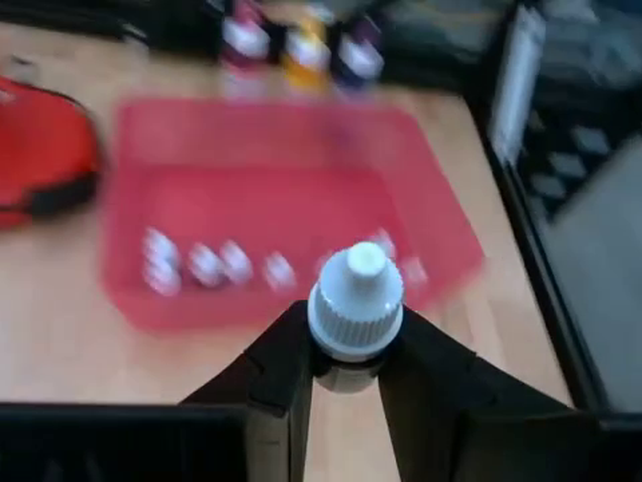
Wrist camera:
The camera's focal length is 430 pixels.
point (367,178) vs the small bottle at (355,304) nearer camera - the small bottle at (355,304)
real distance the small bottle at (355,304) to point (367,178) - 37 centimetres
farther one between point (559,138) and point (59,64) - point (559,138)
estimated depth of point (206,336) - 30 centimetres
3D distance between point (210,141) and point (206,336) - 18 centimetres
